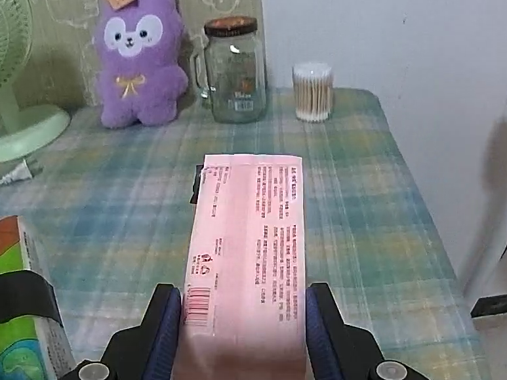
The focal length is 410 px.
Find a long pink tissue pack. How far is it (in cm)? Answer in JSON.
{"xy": [243, 333], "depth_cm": 11.2}
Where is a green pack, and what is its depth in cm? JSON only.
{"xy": [16, 356], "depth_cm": 9.8}
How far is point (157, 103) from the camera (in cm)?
56.2
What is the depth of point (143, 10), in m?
0.534
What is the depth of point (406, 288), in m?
0.305
